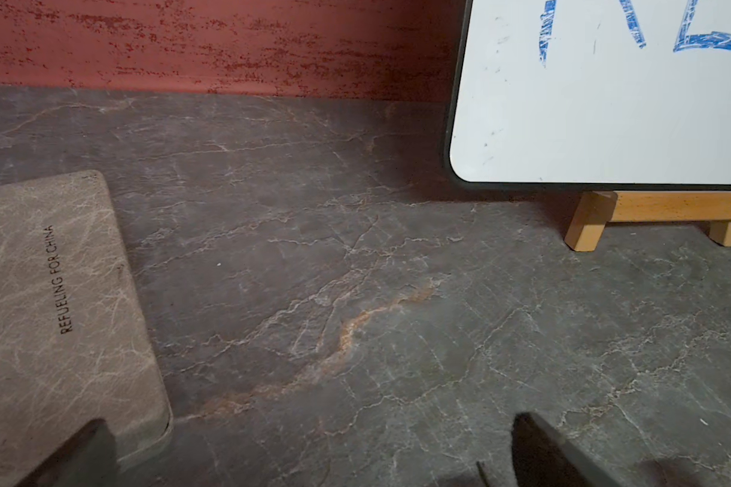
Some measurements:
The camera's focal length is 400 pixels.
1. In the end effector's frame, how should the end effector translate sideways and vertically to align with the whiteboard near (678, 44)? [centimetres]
right: 24.9 centimetres, up: 5.7 centimetres
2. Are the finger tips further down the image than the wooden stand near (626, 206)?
yes
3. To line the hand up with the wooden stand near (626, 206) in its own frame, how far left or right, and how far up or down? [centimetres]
right: 21.6 centimetres, down: 3.7 centimetres
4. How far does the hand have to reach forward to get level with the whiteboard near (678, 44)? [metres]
0.229 metres
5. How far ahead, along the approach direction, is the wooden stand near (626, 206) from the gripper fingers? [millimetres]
186 millimetres
